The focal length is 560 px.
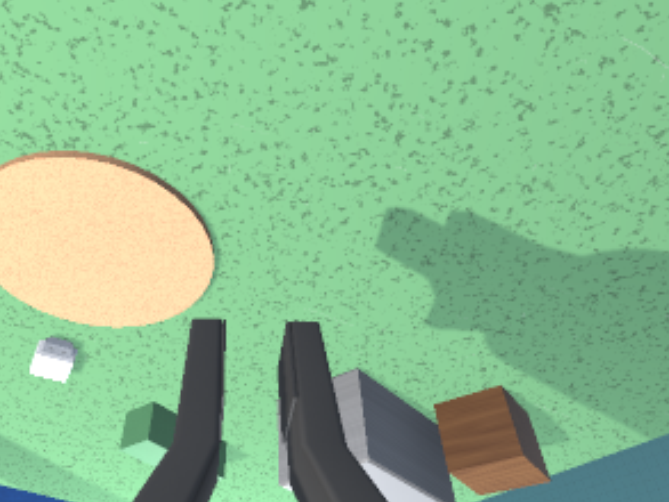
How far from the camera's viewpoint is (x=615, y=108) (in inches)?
7.66

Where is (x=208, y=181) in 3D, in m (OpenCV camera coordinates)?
(-0.048, -0.026, 0.200)

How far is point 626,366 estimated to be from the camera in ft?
1.017

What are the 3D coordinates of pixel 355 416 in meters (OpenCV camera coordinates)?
(0.007, 0.080, 0.282)

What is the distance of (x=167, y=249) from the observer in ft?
0.717

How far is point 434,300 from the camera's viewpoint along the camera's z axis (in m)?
0.261

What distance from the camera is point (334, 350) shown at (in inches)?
11.28

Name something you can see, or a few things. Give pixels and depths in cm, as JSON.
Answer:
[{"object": "cube", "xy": [489, 441], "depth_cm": 30.5}, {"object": "block", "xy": [389, 448], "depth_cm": 28.6}, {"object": "plug", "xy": [53, 359], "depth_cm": 26.2}, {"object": "coaster", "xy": [90, 238], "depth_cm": 21.0}]

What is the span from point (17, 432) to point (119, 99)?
278 mm

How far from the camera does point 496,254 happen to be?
24.2 centimetres

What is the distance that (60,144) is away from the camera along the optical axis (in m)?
0.181

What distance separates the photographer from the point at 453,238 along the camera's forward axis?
0.233 metres
